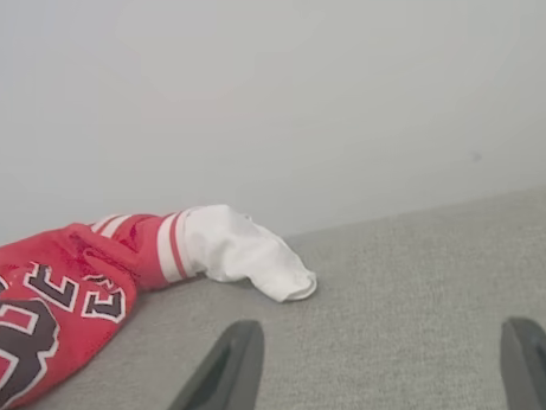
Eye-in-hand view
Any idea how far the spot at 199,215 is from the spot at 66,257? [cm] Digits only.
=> 8.0
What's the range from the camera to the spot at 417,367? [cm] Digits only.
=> 23.3
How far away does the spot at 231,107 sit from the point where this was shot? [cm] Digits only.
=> 51.6
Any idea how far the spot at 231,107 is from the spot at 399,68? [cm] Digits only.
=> 14.6
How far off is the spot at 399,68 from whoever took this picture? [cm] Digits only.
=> 48.0
